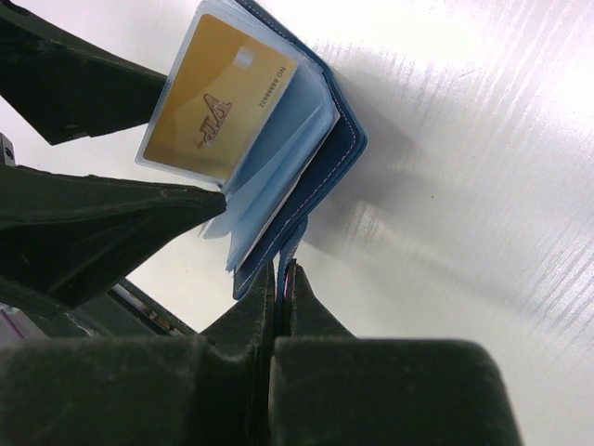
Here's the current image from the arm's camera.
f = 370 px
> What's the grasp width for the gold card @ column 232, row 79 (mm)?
46 millimeters
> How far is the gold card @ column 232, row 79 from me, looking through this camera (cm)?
16.7 centimeters
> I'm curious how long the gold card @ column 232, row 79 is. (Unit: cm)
7.1 centimeters
